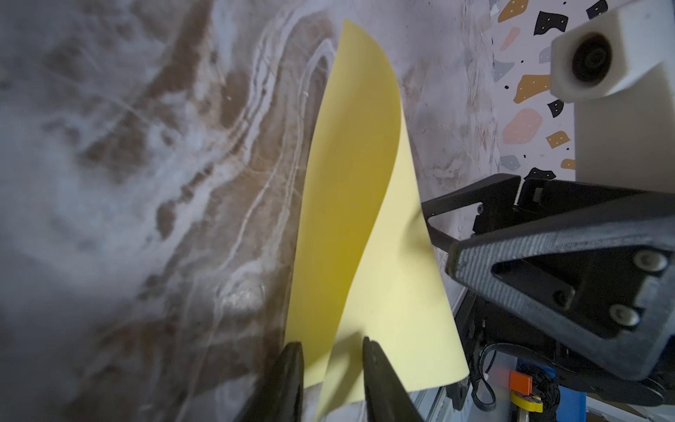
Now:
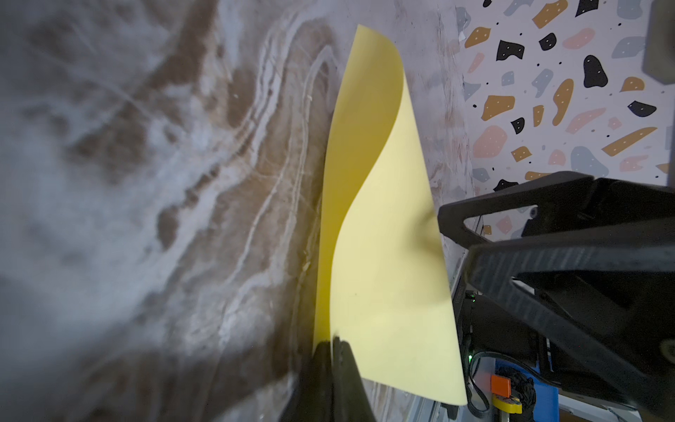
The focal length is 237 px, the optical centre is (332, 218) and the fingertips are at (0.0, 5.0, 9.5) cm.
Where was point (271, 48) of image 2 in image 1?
[265, 48]
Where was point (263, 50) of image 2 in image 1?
[257, 51]
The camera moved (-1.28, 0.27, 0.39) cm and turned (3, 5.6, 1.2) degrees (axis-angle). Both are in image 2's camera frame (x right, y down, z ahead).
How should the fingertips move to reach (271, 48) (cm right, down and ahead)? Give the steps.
Match in image 1: (265, 48)
Lens distortion: small
With the camera's turn undone = (265, 48) rotated by (-3, -5.6, -1.2) degrees = (239, 63)
Shift in x = 239 − 271 = -32 px
Pixels from centre = 239 − 332 = -93 px
Depth = (focal length × move right − pixels from centre × move ahead) ÷ shift = (237 × (-1.28) − (-93) × 0.39) ÷ (-32) = (-303.36 − (-36.27)) ÷ (-32) = -267.09 ÷ (-32) = 8.3 cm
Right of the camera ≈ -2.2 cm
Down from the camera ≈ -5.6 cm
From the fingertips = (right, down, depth) − fingertips = (-2.2, -5.6, 8.3) − (0.0, 5.0, 9.5) = (-2.2, -10.6, -1.2) cm
Between the fingers? no
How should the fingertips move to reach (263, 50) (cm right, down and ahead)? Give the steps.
Match in image 1: (257, 51)
Lens distortion: small
With the camera's turn undone = (257, 51) rotated by (-3, -5.6, -1.2) degrees = (230, 65)
Shift in x = 230 − 263 = -33 px
Pixels from centre = 230 − 332 = -102 px
Depth = (focal length × move right − pixels from centre × move ahead) ÷ shift = (237 × (-1.28) − (-102) × 0.39) ÷ (-33) = (-303.36 − (-39.78)) ÷ (-33) = -263.58 ÷ (-33) = 8.0 cm
Right of the camera ≈ -2.3 cm
Down from the camera ≈ -5.3 cm
From the fingertips = (right, down, depth) − fingertips = (-2.3, -5.3, 8.0) − (0.0, 5.0, 9.5) = (-2.3, -10.3, -1.5) cm
Between the fingers? no
